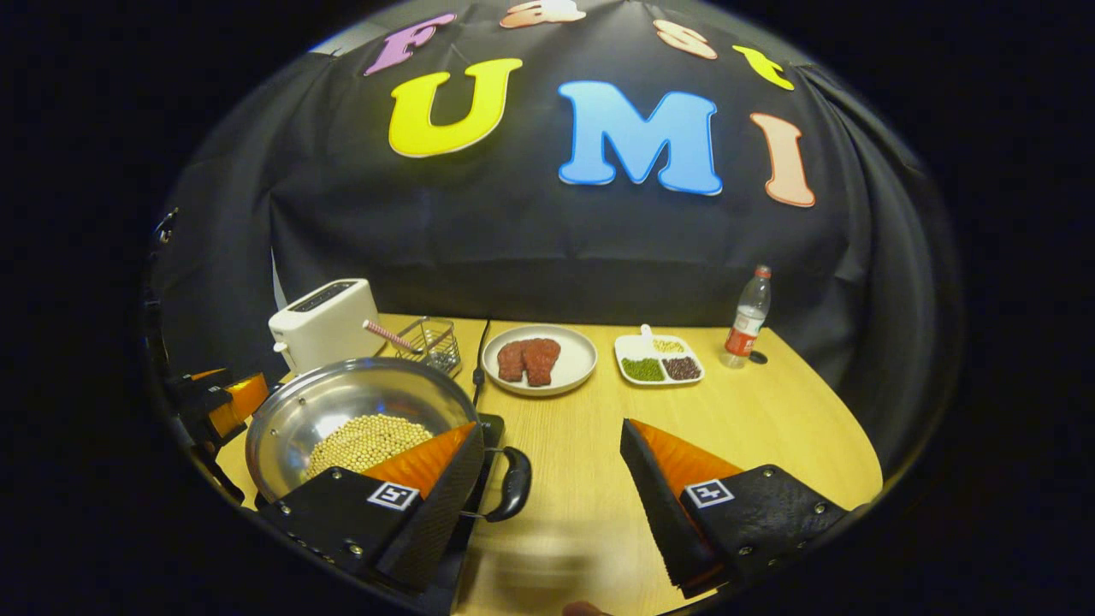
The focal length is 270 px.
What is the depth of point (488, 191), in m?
0.506
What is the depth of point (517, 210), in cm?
52.2
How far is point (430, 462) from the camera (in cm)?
9.7
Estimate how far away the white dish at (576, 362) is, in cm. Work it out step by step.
Real size ≈ 20.0 cm
Edge pixels: (482, 360), (596, 360)
Size in the image = 596 − 482 = 114 px
Depth = focal length × real size / size in the image = 270 × 20.0 / 114 = 47.4 cm
